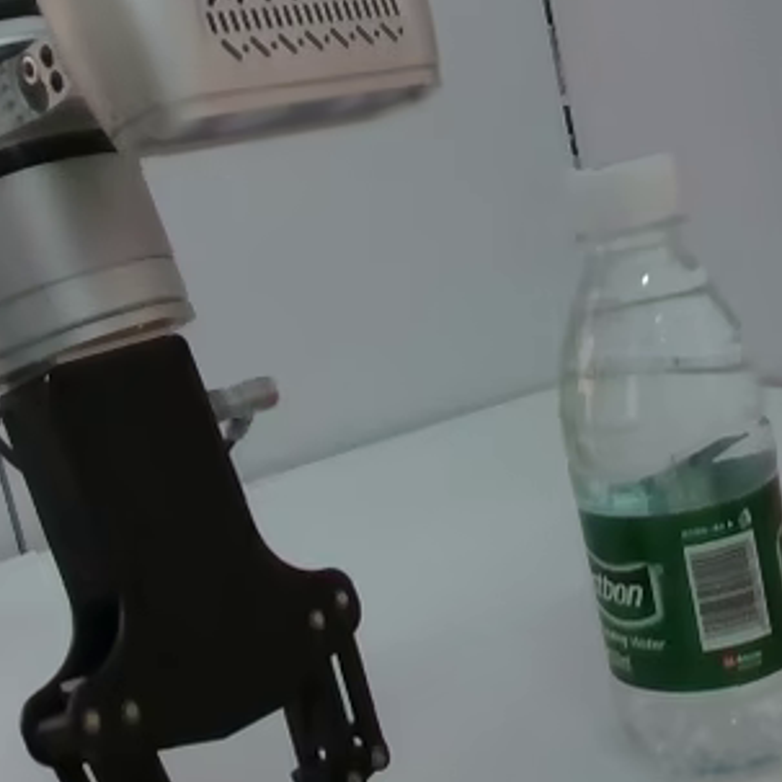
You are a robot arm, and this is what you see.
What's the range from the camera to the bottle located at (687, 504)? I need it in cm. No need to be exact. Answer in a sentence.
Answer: Along the camera's viewing axis, the bottle located at (687, 504) is 43 cm out.
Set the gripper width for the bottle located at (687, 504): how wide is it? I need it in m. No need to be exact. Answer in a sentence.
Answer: A grasp on the bottle located at (687, 504) requires a jaw opening of about 0.06 m.
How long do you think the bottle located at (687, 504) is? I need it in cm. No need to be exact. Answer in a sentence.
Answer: The actual length of the bottle located at (687, 504) is close to 17 cm.
